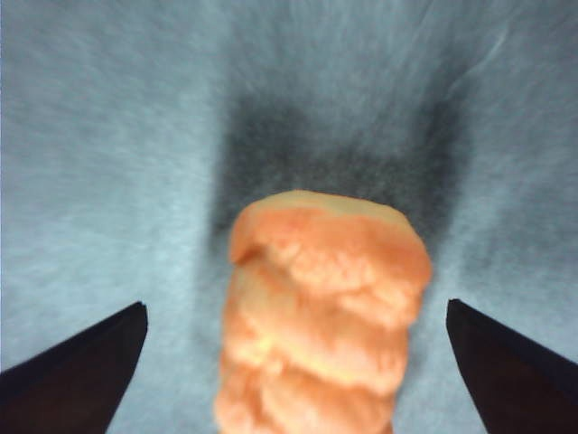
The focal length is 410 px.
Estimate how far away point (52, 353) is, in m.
0.09
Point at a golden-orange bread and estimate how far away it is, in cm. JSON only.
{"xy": [325, 316], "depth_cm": 10.6}
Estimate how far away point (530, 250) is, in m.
0.13
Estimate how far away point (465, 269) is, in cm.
13.6
